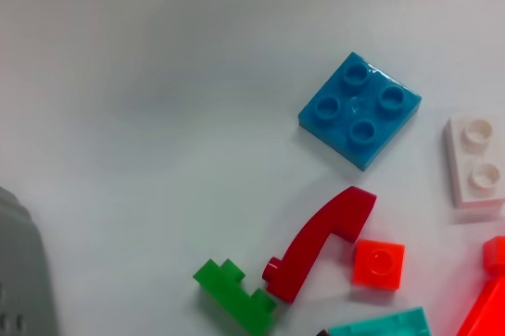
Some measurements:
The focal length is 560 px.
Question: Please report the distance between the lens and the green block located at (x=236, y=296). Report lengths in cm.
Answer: approx. 19.8 cm

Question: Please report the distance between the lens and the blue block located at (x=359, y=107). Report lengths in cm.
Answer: approx. 20.7 cm

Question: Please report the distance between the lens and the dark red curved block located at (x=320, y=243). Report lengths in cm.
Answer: approx. 19.9 cm

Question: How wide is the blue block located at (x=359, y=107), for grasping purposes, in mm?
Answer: approx. 32 mm

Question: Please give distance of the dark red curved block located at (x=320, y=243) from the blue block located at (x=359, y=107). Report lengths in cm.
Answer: approx. 5.3 cm

